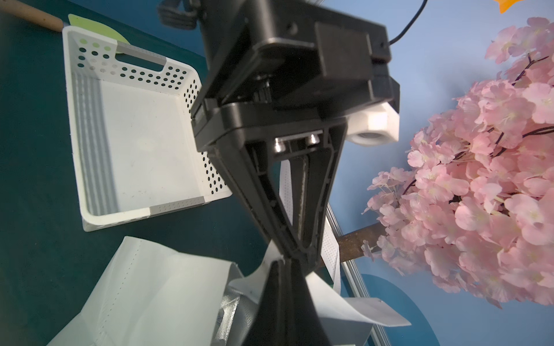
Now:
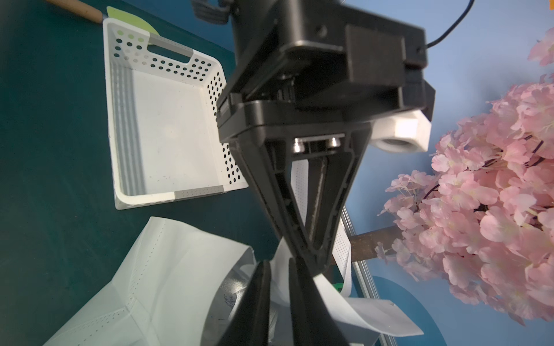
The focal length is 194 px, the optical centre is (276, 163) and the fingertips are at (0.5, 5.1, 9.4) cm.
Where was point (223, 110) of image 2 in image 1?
[198, 118]
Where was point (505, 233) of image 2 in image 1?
[478, 221]
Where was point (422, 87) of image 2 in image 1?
[389, 79]
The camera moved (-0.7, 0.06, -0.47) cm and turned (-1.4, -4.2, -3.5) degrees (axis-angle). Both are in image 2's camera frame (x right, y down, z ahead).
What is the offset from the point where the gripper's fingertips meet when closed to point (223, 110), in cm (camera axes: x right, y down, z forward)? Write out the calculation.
In image 1: (198, 118)
Lens distortion: small
Without the rotation = (198, 118) rotated by (1.4, 4.2, 3.5) degrees = (217, 110)
Disparity in x = 217 - 223 = -6 px, too small to triangulate
Depth ≈ 11.3 cm
Right of the camera ≈ -3.1 cm
Down from the camera ≈ -2.9 cm
From the fingertips = (right, down, depth) - fingertips = (-3.1, -2.9, 11.3) - (0.5, 5.1, 9.4) = (-3.6, -8.0, 1.9) cm
Between the fingers? no
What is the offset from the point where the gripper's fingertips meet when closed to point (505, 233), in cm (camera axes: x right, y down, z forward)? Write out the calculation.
In image 1: (478, 221)
Lens distortion: small
Without the rotation = (478, 221) rotated by (1.4, 4.2, 3.5) degrees = (504, 234)
Disparity in x = 504 - 505 = -1 px, too small to triangulate
Depth ≈ 20.9 cm
Right of the camera ≈ 24.7 cm
Down from the camera ≈ 7.1 cm
From the fingertips = (right, down, depth) - fingertips = (24.7, 7.1, 20.9) - (0.5, 5.1, 9.4) = (24.2, 2.0, 11.5) cm
Between the fingers? no
